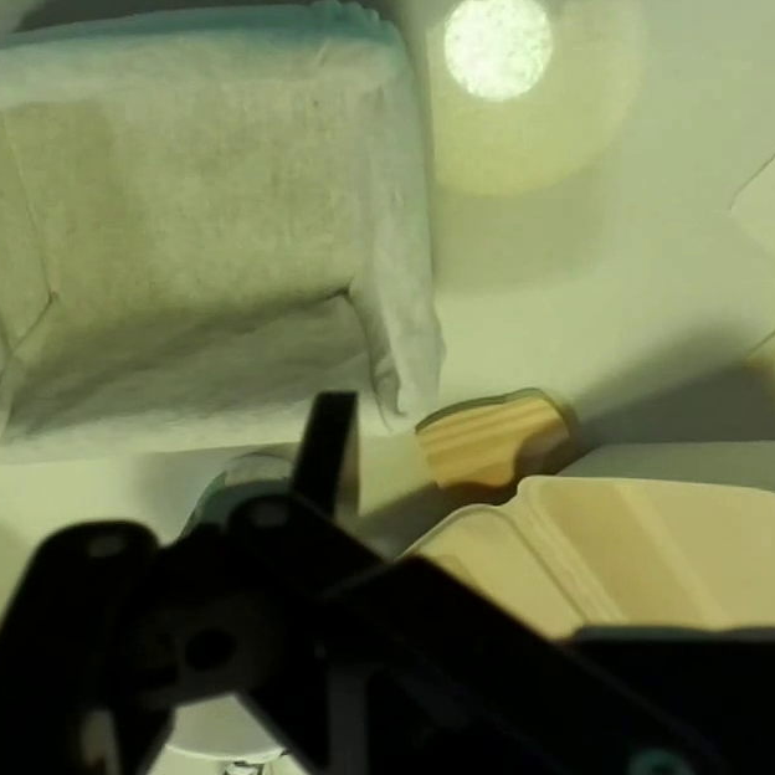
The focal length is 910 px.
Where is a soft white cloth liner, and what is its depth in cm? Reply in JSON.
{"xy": [139, 180], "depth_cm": 33.4}
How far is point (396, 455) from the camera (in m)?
0.440
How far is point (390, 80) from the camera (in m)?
0.264
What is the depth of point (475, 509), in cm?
45.0
